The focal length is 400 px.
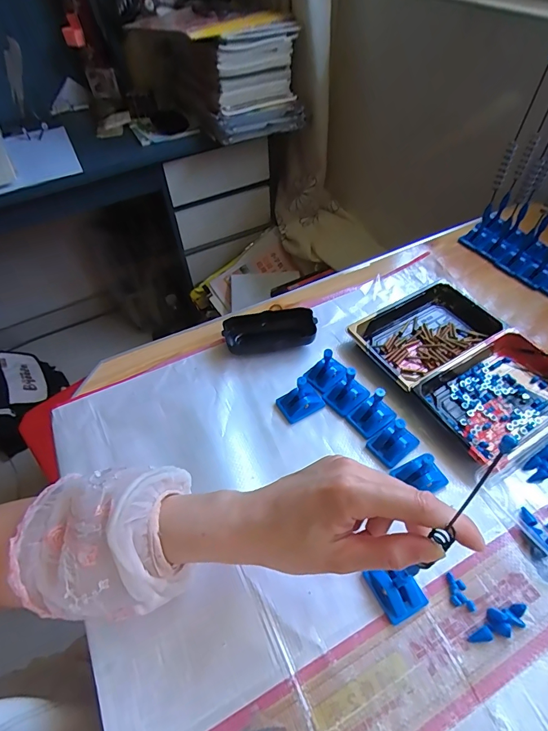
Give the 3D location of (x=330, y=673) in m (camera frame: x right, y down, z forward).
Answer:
(0.041, 0.223, 0.290)

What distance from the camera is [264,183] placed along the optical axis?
3.888 ft

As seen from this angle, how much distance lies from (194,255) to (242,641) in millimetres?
1134

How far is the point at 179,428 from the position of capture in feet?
1.38

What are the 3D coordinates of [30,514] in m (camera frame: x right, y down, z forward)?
(-0.186, 0.113, 0.304)

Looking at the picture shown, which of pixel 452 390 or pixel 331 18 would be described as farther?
pixel 331 18

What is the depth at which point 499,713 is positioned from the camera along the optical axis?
0.27 m

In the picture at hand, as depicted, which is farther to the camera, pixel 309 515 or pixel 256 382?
pixel 256 382

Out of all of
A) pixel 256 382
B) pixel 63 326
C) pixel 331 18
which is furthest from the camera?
pixel 63 326

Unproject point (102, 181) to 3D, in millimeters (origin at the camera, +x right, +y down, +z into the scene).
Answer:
(-418, -446, 973)

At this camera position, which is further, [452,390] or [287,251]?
[287,251]

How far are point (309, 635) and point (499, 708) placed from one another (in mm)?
135

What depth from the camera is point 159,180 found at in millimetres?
1023

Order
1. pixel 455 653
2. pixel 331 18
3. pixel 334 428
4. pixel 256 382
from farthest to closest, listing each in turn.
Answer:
pixel 331 18 → pixel 256 382 → pixel 334 428 → pixel 455 653

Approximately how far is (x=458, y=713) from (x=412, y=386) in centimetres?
26.4

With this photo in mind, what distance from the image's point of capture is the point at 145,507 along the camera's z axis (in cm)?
28.6

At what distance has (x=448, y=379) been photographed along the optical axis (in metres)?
0.44

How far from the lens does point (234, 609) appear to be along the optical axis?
313 mm

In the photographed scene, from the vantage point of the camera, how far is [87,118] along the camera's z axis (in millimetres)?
1142

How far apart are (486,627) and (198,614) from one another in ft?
0.72

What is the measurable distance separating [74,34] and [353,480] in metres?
1.40

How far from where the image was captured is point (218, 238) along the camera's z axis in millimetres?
1253

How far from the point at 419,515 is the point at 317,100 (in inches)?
45.00
